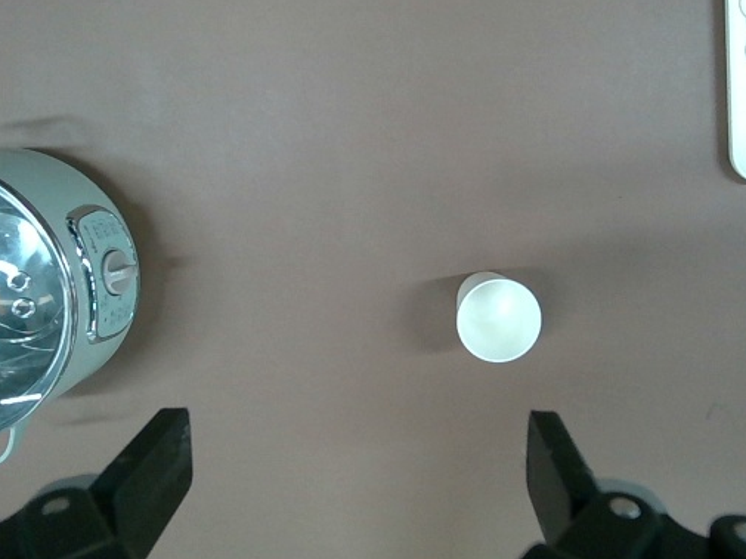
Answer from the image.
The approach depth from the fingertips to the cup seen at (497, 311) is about 14 in.
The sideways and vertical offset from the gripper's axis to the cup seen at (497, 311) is 4 in right and 2 in down.
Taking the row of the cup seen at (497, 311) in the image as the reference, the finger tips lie below it.
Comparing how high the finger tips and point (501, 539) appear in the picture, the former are higher.
